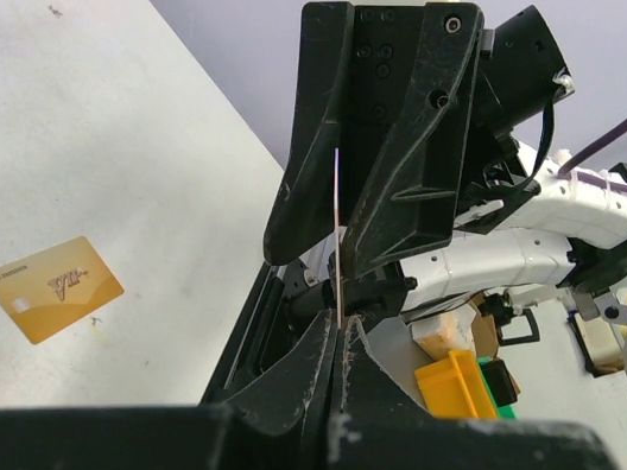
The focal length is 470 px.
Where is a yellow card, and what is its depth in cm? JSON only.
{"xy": [55, 286], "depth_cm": 32.1}
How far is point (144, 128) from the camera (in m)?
0.474
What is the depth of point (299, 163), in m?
0.178
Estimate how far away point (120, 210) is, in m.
0.401
